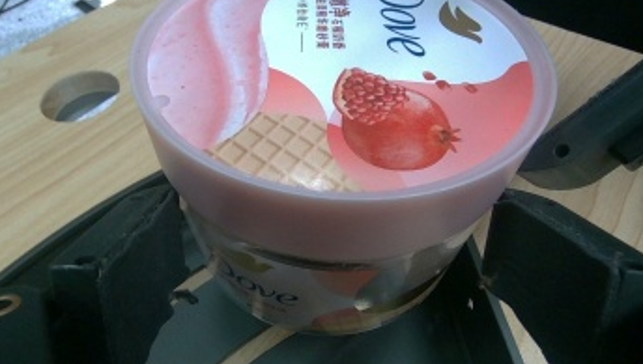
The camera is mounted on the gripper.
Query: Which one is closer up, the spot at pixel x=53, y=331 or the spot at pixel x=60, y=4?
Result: spot at pixel x=53, y=331
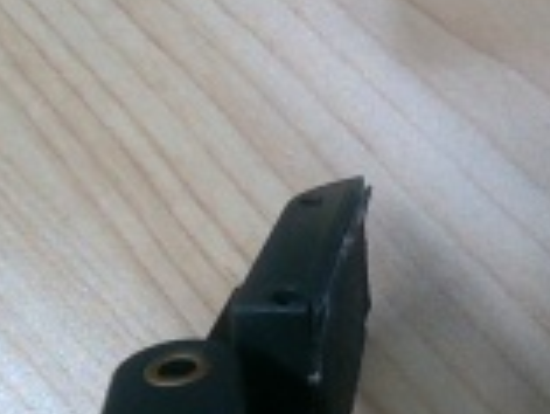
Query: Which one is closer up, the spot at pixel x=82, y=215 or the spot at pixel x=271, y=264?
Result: spot at pixel x=271, y=264
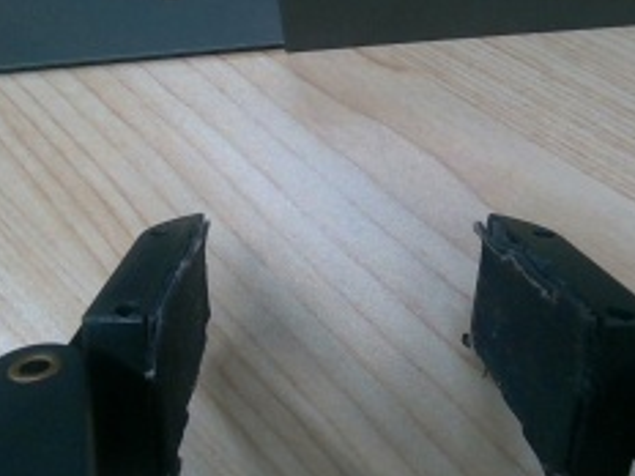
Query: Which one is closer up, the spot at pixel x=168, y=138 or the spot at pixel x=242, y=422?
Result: spot at pixel x=242, y=422
